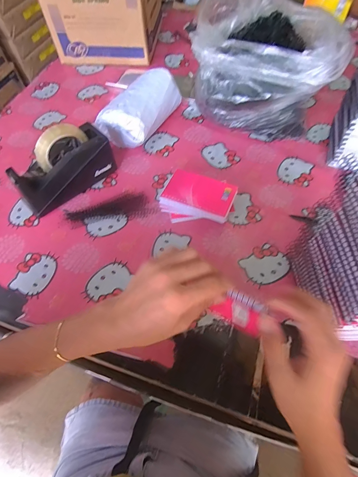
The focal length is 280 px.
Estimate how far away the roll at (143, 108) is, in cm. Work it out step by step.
Edge pixels: (172, 76), (108, 139)
True size ≈ 21.2 cm
Apparent size = √((172 - 108)² + (139 - 76)²) = 90 px
Depth = focal length × true size / apparent size = 280 × 21.2 / 90 = 66.0 cm
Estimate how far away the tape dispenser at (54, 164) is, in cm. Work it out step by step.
Edge pixels: (20, 194), (105, 136)
True size ≈ 20.6 cm
Apparent size = √((105 - 20)² + (194 - 136)²) = 103 px
Depth = focal length × true size / apparent size = 280 × 20.6 / 103 = 56.0 cm
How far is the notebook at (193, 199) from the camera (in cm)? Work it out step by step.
Edge pixels: (163, 190), (230, 210)
True size ≈ 13.4 cm
Apparent size = √((230 - 163)² + (210 - 190)²) = 70 px
Depth = focal length × true size / apparent size = 280 × 13.4 / 70 = 53.6 cm
